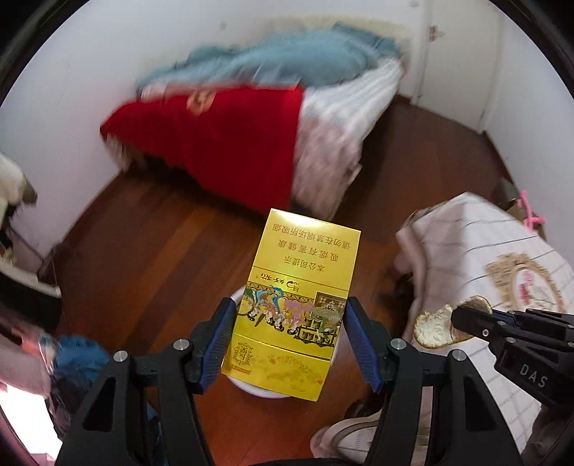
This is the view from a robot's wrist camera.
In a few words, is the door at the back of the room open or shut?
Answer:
It appears shut.
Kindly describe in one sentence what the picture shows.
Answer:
A black gripper holds a yellow box with a decorative picture above a dark brown floor, in a room with a bed draped partly in red and a table covered by a patterned cloth.
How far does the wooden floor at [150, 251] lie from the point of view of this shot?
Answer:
approx. 851 mm
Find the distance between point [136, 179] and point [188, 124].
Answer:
approx. 833 mm
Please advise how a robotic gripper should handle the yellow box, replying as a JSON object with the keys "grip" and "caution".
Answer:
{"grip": "Hold it by its two opposite long sides with light, even pressure.", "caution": "Avoid squeezing hard, as the box may crumple."}
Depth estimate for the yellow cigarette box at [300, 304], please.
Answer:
approx. 104 mm
